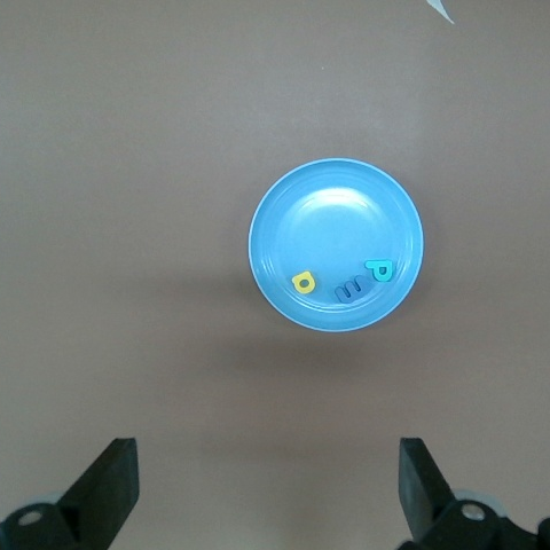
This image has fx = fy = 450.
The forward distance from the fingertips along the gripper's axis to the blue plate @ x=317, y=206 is thirty-six centimetres.
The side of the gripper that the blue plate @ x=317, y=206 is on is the right.
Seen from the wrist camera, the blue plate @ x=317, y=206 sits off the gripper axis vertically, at twelve centimetres up.
